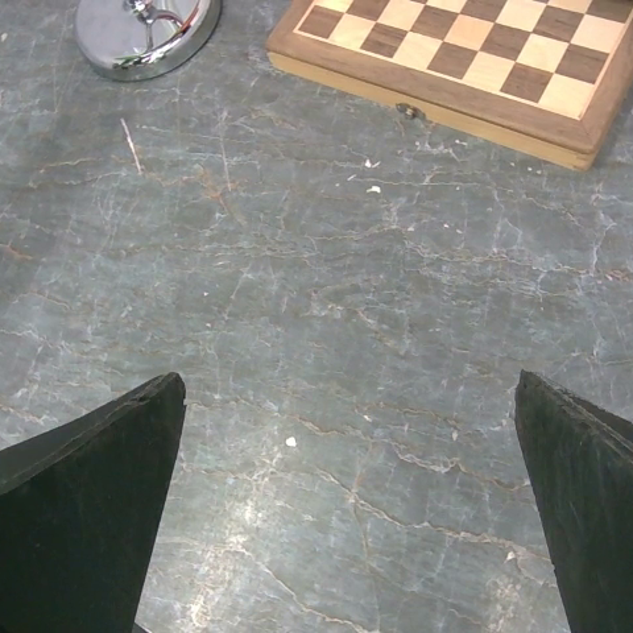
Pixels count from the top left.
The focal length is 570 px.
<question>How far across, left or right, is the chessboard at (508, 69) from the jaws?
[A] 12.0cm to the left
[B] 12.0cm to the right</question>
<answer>B</answer>
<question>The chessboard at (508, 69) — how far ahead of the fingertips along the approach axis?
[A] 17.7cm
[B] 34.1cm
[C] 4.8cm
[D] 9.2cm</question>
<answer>B</answer>
